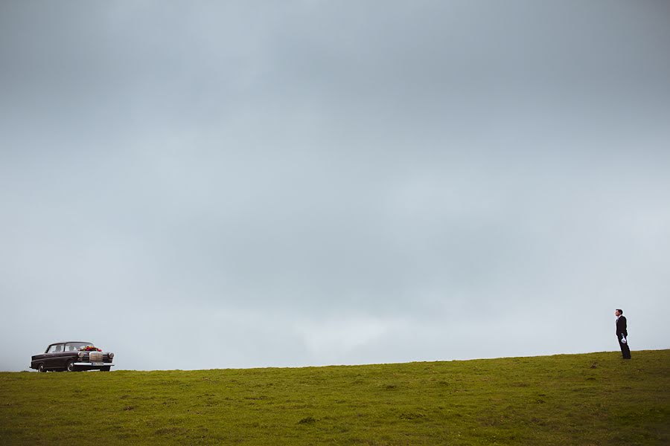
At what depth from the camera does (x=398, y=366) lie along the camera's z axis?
38.6 metres

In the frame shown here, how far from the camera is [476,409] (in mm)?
25469

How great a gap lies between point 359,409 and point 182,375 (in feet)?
58.0

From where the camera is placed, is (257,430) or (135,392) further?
(135,392)

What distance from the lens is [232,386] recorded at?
33688 millimetres

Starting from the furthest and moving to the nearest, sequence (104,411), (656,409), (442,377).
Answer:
(442,377), (104,411), (656,409)

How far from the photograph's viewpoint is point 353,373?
36500 millimetres

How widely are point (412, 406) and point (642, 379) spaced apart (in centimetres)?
1391

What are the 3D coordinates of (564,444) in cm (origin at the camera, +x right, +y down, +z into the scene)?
(950, 919, 2047)

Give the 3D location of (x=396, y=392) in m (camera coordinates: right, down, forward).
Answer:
(3.78, 10.43, 30.48)

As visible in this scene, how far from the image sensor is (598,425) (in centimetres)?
2227

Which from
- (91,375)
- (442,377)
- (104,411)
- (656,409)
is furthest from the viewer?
(91,375)

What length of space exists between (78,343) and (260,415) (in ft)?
93.1

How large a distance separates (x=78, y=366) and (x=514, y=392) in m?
37.1

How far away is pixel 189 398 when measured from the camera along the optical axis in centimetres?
3067

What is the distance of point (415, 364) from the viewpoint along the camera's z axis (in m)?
39.0

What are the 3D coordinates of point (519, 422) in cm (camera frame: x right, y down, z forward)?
(871, 945, 2339)

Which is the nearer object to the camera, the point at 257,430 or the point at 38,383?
the point at 257,430

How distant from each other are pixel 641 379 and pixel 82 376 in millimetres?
39092

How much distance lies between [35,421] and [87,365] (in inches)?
775

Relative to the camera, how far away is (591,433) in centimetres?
2145

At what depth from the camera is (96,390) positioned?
1304 inches
